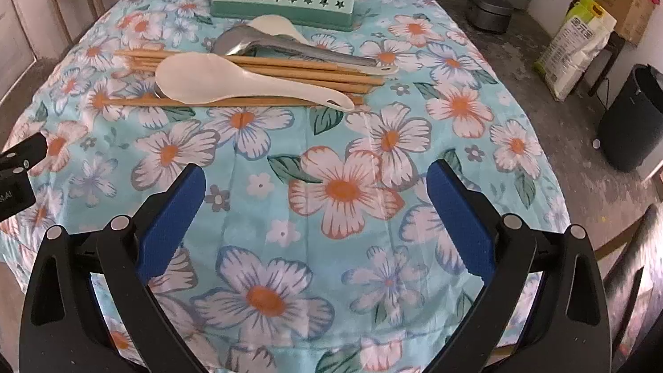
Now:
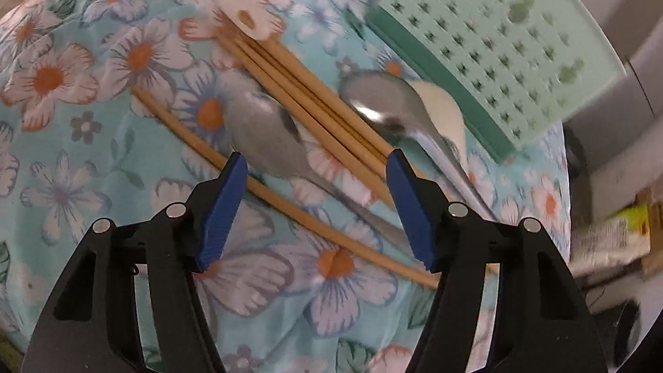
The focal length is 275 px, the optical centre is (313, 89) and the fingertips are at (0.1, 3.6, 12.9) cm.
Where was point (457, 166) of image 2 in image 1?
[298, 45]
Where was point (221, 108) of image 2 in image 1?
[152, 93]
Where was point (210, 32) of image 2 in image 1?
[129, 70]
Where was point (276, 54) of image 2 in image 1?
[164, 56]
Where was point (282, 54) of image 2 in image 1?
[169, 54]
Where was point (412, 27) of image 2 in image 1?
out of view
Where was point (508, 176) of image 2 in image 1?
[360, 32]
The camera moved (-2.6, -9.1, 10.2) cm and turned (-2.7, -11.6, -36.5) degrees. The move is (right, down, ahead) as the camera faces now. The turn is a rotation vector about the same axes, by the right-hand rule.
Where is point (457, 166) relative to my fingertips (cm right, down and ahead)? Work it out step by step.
Match in image 1: (298, 45)
Lens distortion: too large to triangulate
Depth: about 15.9 cm
Right of the camera: about 9.5 cm
Down from the camera: about 5.1 cm
From the fingertips = (right, down, depth) - fingertips = (9.5, 5.1, 15.9) - (0.1, 3.6, 12.9) = (9.4, 1.5, 3.0) cm
Is that point where the fingertips would close? no
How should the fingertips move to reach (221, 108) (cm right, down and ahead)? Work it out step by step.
Match in image 1: (152, 93)
Lens distortion: too large to triangulate
Depth: about 13.8 cm
Right of the camera: about -4.8 cm
Down from the camera: about 1.0 cm
From the fingertips = (right, down, depth) - fingertips = (-4.8, 1.0, 13.8) - (0.1, 3.6, 12.9) = (-4.9, -2.6, 0.9) cm
Is that point where the fingertips would close? no
